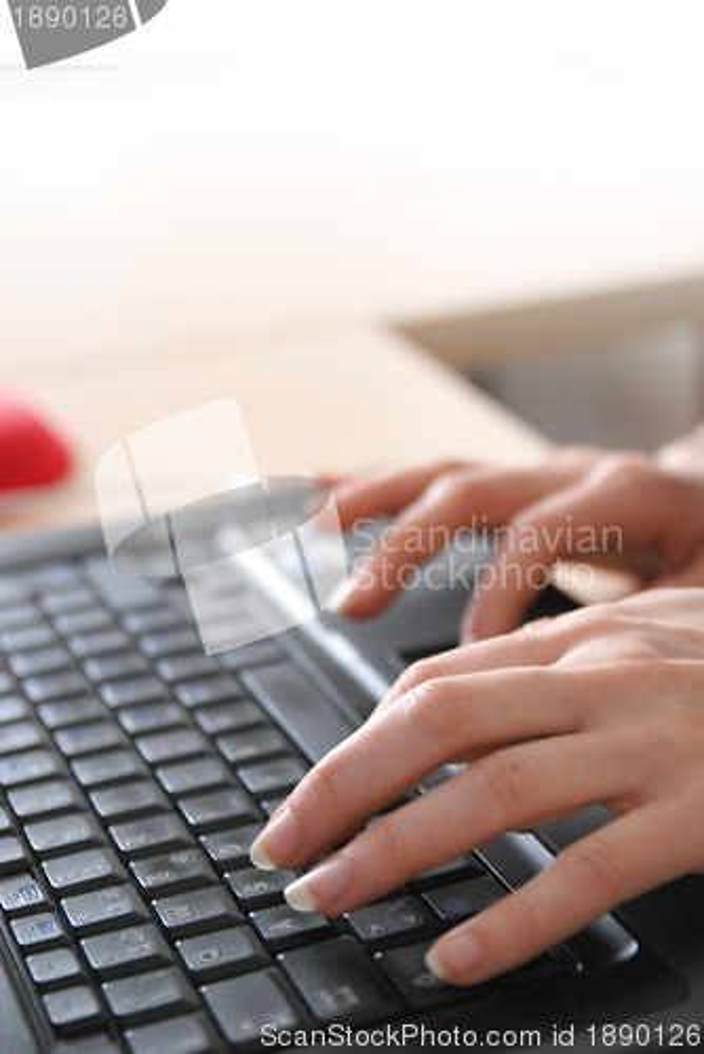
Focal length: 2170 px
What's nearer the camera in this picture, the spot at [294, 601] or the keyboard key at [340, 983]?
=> keyboard key at [340, 983]
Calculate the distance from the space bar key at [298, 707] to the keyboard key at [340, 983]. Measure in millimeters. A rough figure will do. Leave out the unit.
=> 141
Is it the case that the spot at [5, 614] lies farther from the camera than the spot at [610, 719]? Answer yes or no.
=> Yes.
